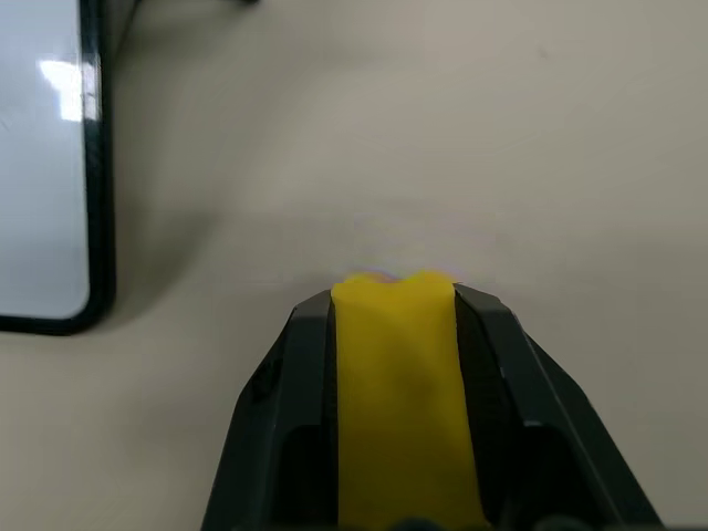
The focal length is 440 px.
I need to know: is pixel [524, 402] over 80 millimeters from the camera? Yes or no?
no
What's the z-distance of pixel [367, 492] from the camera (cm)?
Roughly 7.5 centimeters from the viewpoint.
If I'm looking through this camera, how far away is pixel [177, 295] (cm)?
11.4 centimeters, roughly.
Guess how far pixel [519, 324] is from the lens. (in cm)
I'd estimate 7.4 centimeters.
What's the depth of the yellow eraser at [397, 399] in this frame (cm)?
Estimated at 8.1 centimeters.
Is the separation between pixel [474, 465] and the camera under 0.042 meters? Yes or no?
no
